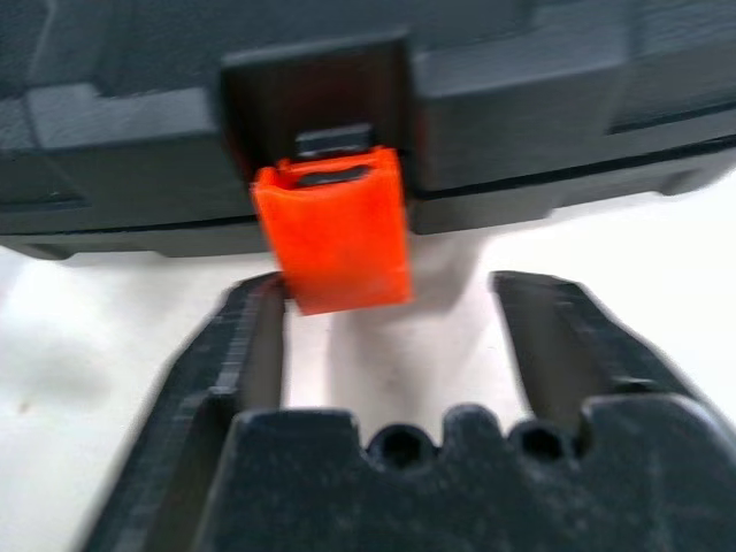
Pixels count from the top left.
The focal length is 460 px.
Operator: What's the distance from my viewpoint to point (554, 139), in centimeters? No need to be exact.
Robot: about 9 centimeters
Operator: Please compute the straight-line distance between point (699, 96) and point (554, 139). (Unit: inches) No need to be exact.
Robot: about 1 inch
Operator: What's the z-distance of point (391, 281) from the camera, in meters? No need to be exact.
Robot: about 0.10 meters
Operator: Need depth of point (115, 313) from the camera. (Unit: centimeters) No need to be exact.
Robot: about 15 centimeters
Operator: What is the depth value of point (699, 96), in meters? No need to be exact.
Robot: about 0.09 meters
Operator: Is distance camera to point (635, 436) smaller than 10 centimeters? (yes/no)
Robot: yes
